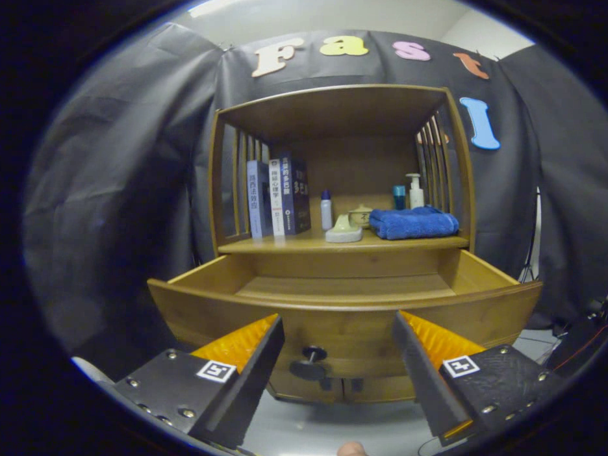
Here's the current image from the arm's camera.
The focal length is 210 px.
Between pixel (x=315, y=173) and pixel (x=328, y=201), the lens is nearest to pixel (x=328, y=201).
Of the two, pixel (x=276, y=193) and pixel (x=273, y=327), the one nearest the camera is pixel (x=273, y=327).
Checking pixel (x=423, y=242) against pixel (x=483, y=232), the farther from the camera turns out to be pixel (x=483, y=232).
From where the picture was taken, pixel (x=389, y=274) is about 48.3cm away.
